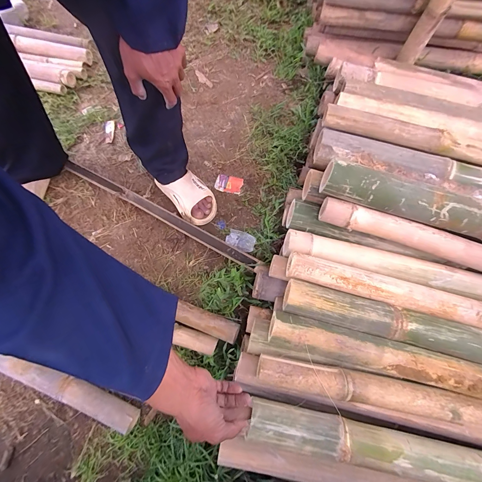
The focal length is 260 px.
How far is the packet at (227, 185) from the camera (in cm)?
87.9
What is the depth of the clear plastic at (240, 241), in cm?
79.6
